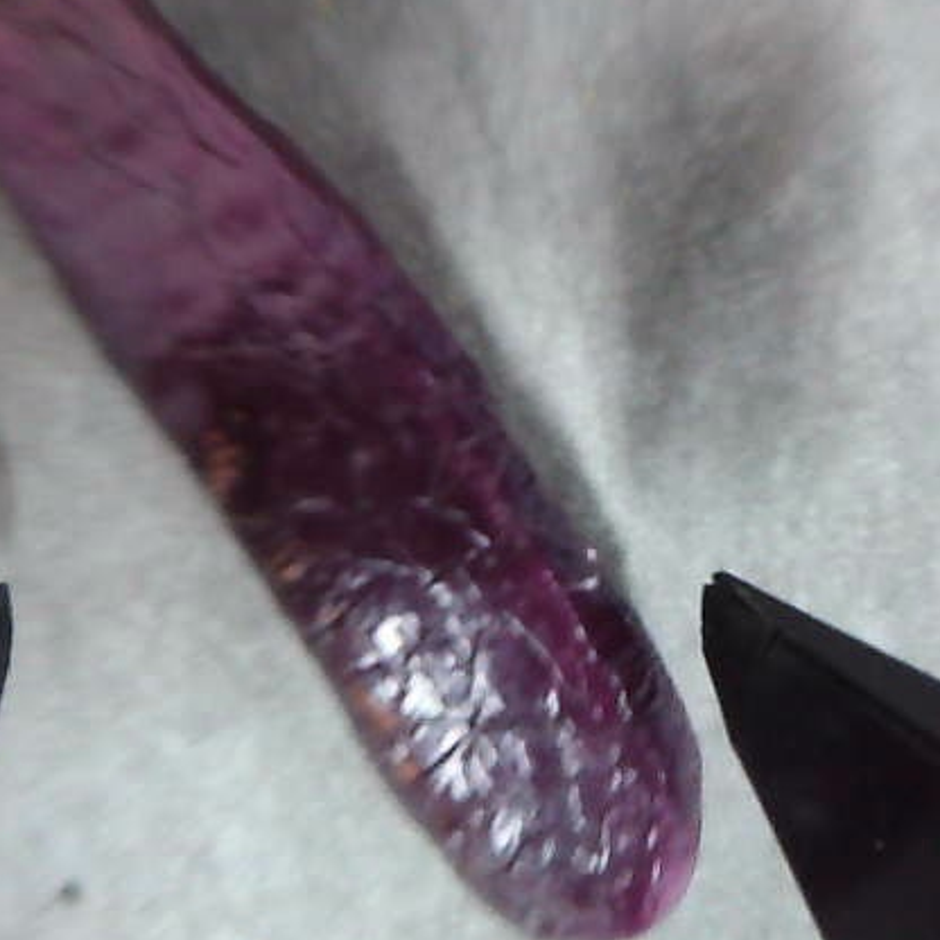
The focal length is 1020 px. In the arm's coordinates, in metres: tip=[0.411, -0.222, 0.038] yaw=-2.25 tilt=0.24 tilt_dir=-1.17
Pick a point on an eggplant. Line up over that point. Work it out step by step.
Eggplant: pixel (502, 681)
Spot straight below the gripper: (359, 613)
Error right in the image ≈ 0.016 m
Error up in the image ≈ -0.005 m
Image right, in the arm's axes = (cos(yaw), sin(yaw)) = (cos(-2.25), sin(-2.25)) = (-0.628, -0.778)
Image up, in the arm's axes = (-sin(yaw), cos(yaw)) = (0.778, -0.628)
Move = error right × image right + error up × image up = 0.016 × (-0.628, -0.778) + (-0.005) × (0.778, -0.628) = (-0.014, -0.009) m
Target = tip + move = (0.411, -0.222) + (-0.014, -0.009) = (0.397, -0.231) m
Distance to move = √((-0.014)² + (-0.009)²) = 0.017 m
Lined up already (within 0.02 m)? 0.017 < 0.02, so yes
